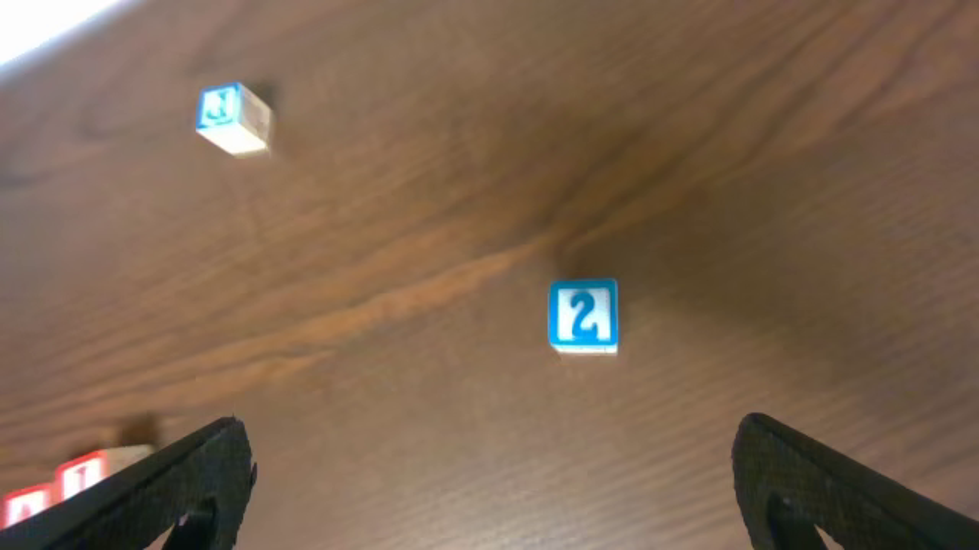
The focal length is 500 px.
how wide would u say the block near (583,310) is
Give it in millimeters.
29 millimetres
What's the camera's distance to the block near (583,310) in millimeters?
216 millimetres
Could you work out the distance between the block near (583,310) and the red-faced cube near (89,468) in millimeters?
271 millimetres
